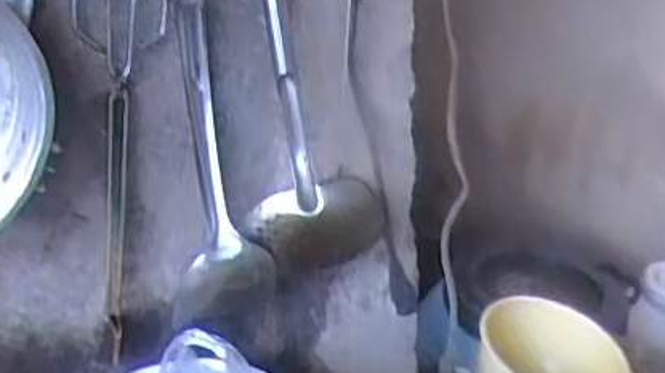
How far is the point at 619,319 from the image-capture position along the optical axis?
1514mm

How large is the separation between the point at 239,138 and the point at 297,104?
0.206 feet

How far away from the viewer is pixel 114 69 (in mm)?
806

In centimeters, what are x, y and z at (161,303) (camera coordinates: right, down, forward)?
(-16.2, 11.0, 90.5)

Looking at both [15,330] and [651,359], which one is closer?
[15,330]

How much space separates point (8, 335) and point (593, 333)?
2.077 feet

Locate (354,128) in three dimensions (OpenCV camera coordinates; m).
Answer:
(0.022, -0.058, 0.943)

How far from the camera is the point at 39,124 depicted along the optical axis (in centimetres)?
72.5

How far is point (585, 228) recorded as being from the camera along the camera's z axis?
1.94 m

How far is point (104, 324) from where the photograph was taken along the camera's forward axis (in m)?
0.87

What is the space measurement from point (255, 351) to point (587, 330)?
1.270 feet

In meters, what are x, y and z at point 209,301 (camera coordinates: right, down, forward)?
(-0.118, 0.110, 0.914)

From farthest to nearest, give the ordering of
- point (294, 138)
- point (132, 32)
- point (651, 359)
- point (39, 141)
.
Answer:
point (651, 359) > point (294, 138) > point (132, 32) > point (39, 141)

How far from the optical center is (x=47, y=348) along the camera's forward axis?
2.825 ft

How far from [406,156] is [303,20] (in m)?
0.22

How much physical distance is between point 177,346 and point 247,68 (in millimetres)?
274

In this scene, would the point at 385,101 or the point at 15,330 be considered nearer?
the point at 15,330

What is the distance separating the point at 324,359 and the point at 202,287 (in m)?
0.20

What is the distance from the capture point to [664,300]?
1.58m

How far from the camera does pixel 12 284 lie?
2.704 ft

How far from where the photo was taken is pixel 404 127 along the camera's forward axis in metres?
1.01

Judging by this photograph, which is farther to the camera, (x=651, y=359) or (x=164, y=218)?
(x=651, y=359)

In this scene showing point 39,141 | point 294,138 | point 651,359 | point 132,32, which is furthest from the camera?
point 651,359
